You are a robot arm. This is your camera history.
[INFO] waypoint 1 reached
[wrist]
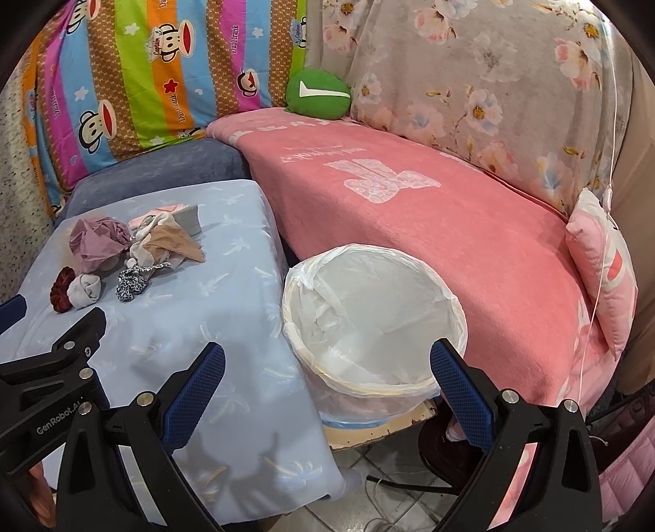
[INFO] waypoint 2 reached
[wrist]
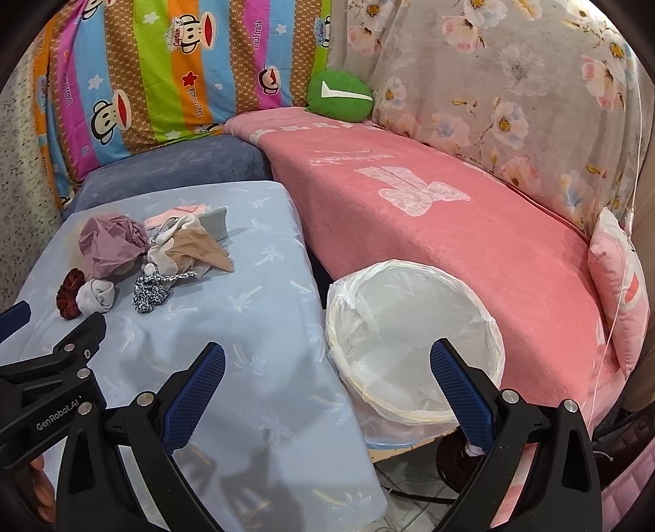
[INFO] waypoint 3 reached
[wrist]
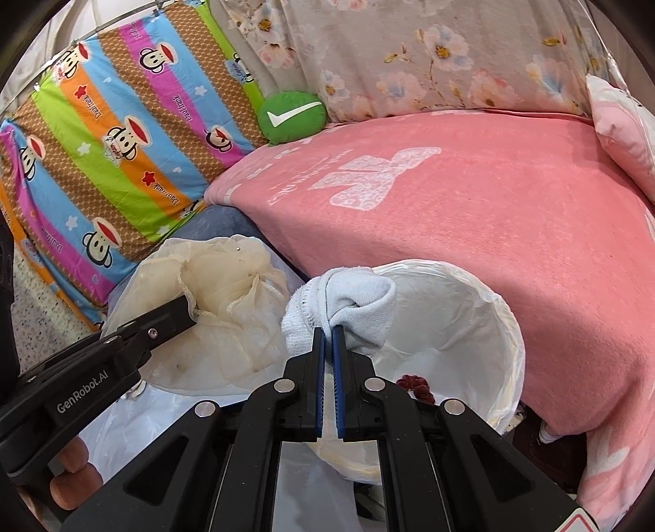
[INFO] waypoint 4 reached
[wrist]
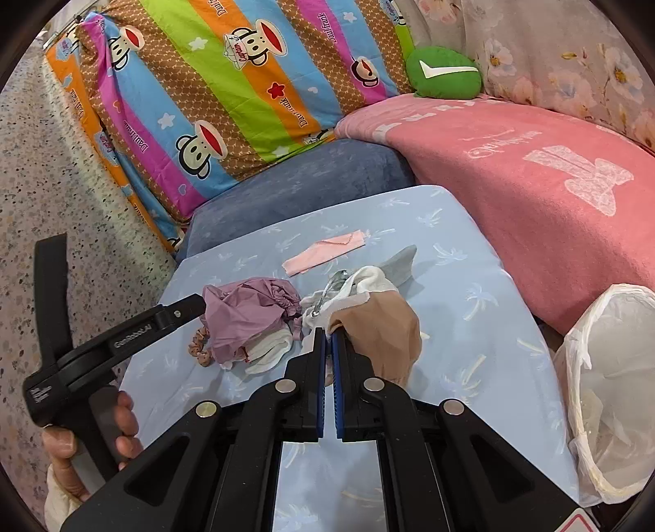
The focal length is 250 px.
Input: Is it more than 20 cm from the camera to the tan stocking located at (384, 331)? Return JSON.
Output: {"result": false}
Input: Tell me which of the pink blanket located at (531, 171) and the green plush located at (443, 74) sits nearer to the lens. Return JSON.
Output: {"result": "pink blanket"}
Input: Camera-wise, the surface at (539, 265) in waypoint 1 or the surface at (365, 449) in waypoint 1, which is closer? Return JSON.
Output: {"result": "surface at (539, 265) in waypoint 1"}
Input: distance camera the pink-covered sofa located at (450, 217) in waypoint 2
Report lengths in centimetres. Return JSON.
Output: {"result_cm": 47.2}
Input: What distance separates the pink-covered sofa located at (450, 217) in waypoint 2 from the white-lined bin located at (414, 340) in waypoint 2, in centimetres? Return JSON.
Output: {"result_cm": 26.0}
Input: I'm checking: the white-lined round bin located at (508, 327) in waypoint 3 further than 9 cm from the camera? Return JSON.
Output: {"result": true}
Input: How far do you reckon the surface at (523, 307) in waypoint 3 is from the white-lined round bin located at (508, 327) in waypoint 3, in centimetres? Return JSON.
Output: {"result_cm": 4.0}
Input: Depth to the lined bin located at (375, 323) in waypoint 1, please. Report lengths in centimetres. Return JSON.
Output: {"result_cm": 49.7}
